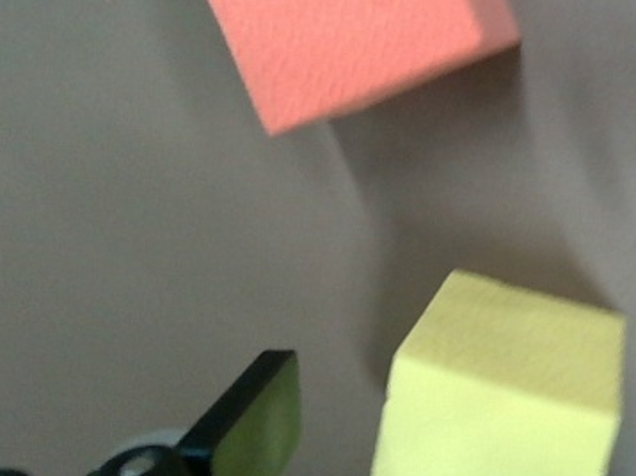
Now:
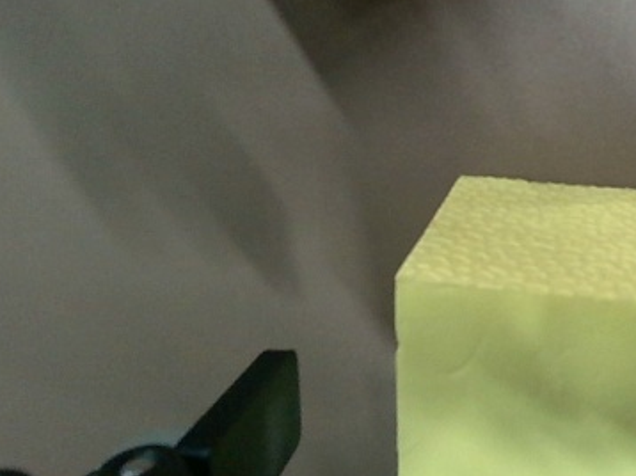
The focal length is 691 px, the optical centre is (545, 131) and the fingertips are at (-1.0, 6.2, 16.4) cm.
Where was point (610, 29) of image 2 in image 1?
[572, 183]
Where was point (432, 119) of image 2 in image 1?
[435, 222]
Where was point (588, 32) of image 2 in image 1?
[556, 182]
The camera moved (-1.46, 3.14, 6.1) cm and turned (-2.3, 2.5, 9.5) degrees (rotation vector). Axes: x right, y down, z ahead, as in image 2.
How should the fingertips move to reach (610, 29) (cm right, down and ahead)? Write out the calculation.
Same point in image 1: (572, 183)
Lens distortion: small
With the camera's turn undone = (572, 183) rotated by (2.3, -2.5, -9.5) degrees = (548, 153)
Shift in y = 153 - 29 = 124 px
Pixels from centre = 153 - 131 = 22 px
Depth = (focal length * move down - pixels from centre * move ahead) / shift = (691 * 3.14 - 22 * 6.1) / 124 = (2169.74 - 134.2) / 124 = 2035.54 / 124 = 16.4 cm
Right of the camera = (x - centre x) * depth / focal length = (610 - 545) * 16.4 / 691 = 1.5 cm
Down from the camera = (y - centre y) * depth / focal length = (29 - 131) * 16.4 / 691 = -2.4 cm
From the fingertips = (right, down, depth) - fingertips = (1.5, -2.4, 16.4) - (-1.0, 6.2, 16.4) = (2.5, -8.6, 0.0) cm
Between the fingers? no
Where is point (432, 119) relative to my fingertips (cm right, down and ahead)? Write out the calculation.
Same point in image 1: (435, 222)
Lens distortion: small
With the camera's turn undone = (435, 222) rotated by (2.3, -2.5, -9.5) degrees = (419, 214)
Shift in y = 214 - 119 = 95 px
Pixels from centre = 214 - 131 = 83 px
Depth = (focal length * move down - pixels from centre * move ahead) / shift = (691 * 3.14 - 83 * 6.1) / 95 = (2169.74 - 506.3) / 95 = 1663.44 / 95 = 17.5 cm
Right of the camera = (x - centre x) * depth / focal length = (432 - 545) * 17.5 / 691 = -2.9 cm
Down from the camera = (y - centre y) * depth / focal length = (119 - 131) * 17.5 / 691 = -0.3 cm
From the fingertips = (right, down, depth) - fingertips = (-2.9, -0.3, 17.5) - (-1.0, 6.2, 16.4) = (-1.9, -6.5, 1.1) cm
Between the fingers? no
